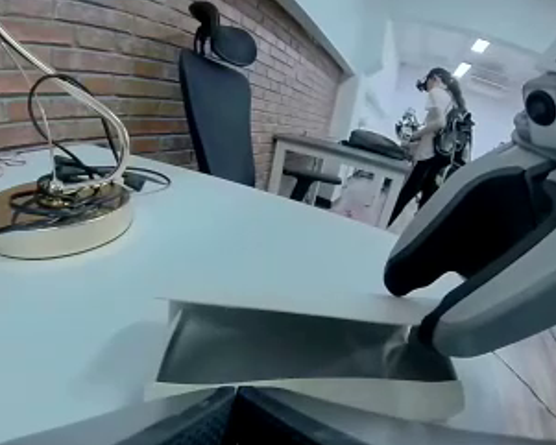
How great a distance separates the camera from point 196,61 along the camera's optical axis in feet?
2.268

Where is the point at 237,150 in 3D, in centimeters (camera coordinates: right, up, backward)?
(-13.8, 25.4, -95.7)

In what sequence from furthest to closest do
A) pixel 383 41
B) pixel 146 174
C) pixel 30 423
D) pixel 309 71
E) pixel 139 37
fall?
pixel 383 41
pixel 309 71
pixel 139 37
pixel 146 174
pixel 30 423

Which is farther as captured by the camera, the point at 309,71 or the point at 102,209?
the point at 309,71

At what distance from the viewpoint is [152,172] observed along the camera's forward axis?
44.4 centimetres

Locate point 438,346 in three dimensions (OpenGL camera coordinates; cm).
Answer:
(6.6, -4.8, -9.9)

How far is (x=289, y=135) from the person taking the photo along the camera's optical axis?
1797mm

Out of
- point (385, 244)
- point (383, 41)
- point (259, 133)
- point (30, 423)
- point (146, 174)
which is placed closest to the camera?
point (30, 423)

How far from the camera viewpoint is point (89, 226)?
19.4cm

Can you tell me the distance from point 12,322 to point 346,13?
2571 millimetres

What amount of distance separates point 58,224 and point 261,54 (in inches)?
55.88

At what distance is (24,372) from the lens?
0.090 meters

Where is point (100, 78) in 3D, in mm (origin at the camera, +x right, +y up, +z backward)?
(-456, 400, -617)

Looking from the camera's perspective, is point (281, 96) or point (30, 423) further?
point (281, 96)

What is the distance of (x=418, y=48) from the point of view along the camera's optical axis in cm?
395.4

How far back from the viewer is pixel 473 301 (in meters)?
0.095

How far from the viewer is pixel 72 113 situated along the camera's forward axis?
575 mm

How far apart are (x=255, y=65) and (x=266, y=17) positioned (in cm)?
25.5

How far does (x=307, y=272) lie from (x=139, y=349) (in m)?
0.155

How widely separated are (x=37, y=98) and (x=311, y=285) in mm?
710

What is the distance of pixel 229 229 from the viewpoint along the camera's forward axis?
11.50 inches

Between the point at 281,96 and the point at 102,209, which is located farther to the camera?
the point at 281,96

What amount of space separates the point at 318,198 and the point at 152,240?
9.835 ft
